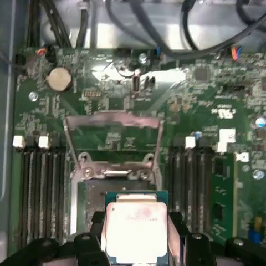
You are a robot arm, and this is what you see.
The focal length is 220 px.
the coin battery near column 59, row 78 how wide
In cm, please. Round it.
2 centimetres
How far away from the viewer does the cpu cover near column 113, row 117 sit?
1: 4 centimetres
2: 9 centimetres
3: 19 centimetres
3
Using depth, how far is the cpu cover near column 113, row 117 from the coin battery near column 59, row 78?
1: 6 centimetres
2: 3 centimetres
1
